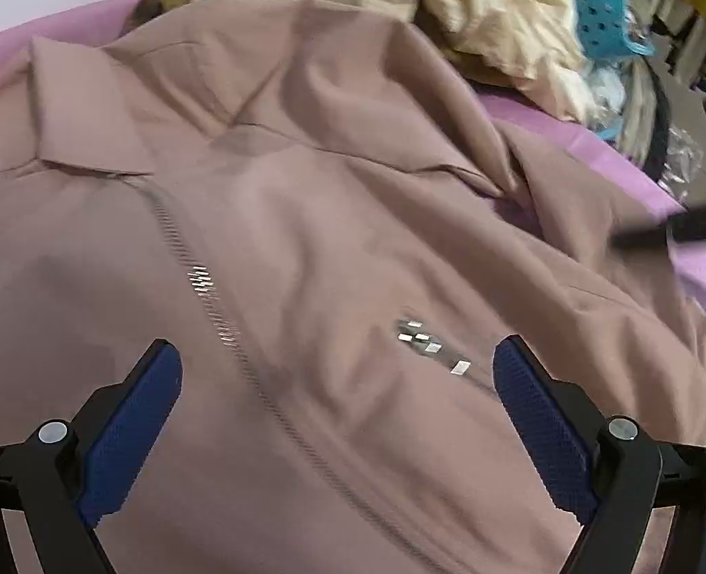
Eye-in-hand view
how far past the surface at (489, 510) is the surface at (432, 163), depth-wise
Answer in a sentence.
That's about 9.0 centimetres.
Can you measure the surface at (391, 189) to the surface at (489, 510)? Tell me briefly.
Roughly 17.5 centimetres in a straight line.
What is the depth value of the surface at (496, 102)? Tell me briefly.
38.7 centimetres from the camera.
